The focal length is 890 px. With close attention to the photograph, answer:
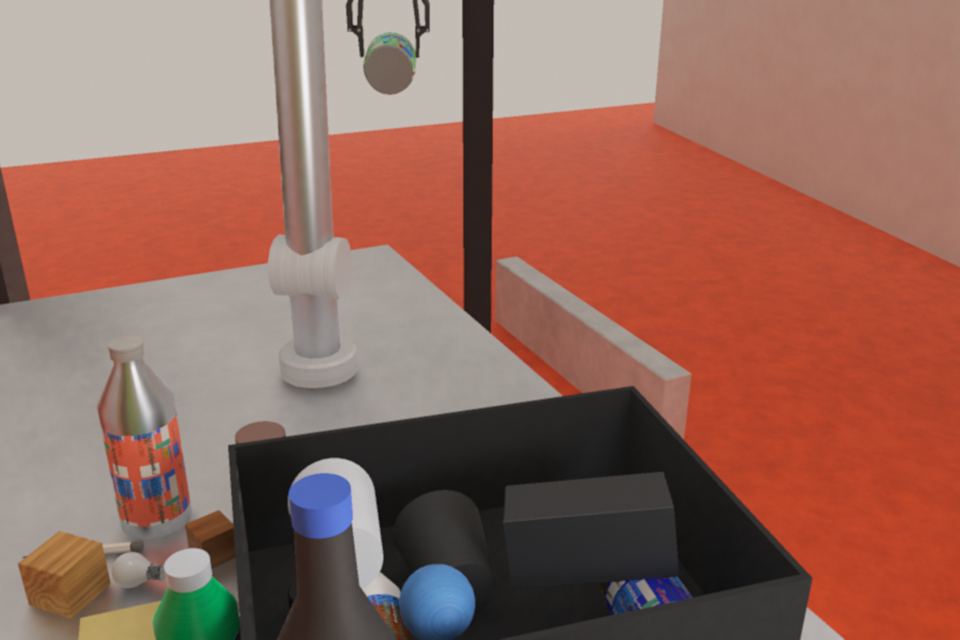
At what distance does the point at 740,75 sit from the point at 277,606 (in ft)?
14.178

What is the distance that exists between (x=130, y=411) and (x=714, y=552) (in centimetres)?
53.7

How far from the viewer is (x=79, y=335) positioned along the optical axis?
1287mm

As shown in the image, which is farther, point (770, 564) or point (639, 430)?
point (639, 430)

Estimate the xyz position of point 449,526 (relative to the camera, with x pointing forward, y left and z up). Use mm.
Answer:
(764, 26, -177)

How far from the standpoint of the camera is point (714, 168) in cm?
454.5

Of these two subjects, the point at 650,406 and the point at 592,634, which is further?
the point at 650,406

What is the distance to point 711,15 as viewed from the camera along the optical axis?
15.584 feet

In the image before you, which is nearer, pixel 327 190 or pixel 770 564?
pixel 770 564

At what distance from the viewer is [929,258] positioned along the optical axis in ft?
11.053

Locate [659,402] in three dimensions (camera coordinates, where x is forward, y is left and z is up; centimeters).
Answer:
(208.6, -42.0, -19.3)

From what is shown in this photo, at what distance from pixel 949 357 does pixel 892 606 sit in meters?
1.197

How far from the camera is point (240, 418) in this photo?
1078 millimetres

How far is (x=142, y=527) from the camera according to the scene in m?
0.865

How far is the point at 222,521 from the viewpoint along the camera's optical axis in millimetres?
840

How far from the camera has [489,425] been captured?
86.9 centimetres

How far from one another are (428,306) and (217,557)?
62.8cm
